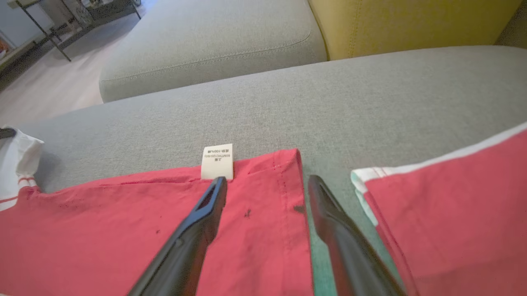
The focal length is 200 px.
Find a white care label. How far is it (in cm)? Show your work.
Position in the image: (217, 161)
Endpoints: (201, 161), (233, 161)
Span in the image = 233 - 201 = 32 px
Real span: about 2.7 cm
Distance = focal length * real span / span in the image = 200 * 2.7 / 32 = 16.9 cm
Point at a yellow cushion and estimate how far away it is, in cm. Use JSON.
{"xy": [411, 20], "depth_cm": 32.1}
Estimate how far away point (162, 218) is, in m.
0.159
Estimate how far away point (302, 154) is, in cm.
17.6
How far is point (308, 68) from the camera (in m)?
0.280
